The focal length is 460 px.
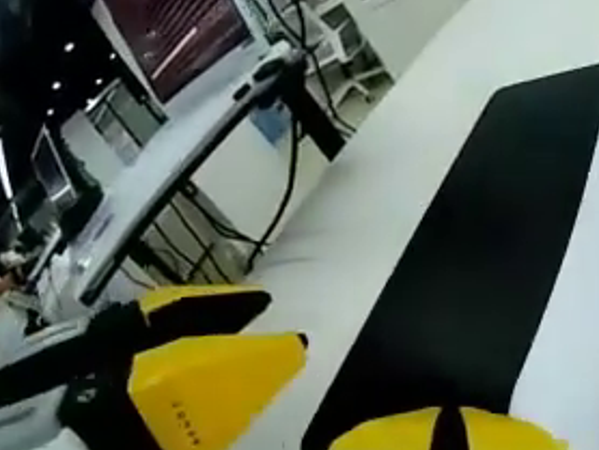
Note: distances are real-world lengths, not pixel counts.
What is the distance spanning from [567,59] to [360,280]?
0.824ft

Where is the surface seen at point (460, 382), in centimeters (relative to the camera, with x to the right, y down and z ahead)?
(6.5, 6.8, 17.8)

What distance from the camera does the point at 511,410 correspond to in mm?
149

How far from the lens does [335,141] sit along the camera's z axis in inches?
22.87

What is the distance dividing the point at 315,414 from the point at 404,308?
0.247ft

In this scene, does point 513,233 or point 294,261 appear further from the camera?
point 294,261

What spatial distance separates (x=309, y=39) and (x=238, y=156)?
1.518 m

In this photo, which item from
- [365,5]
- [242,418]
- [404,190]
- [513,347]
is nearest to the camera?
[242,418]

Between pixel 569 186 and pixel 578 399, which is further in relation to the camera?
pixel 569 186

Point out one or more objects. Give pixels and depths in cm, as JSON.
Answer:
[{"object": "black cover", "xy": [475, 270], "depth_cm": 22.0}]

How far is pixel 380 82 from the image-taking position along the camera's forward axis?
3.002m

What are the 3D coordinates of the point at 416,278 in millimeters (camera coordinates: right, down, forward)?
(65, 30, 248)

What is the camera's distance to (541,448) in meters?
0.078

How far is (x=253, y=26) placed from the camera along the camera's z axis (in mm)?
349

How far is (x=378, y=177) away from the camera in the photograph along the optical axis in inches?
15.08

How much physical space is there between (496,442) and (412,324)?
141 millimetres

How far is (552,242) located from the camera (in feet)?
0.635

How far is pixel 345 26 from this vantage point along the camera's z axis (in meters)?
2.890
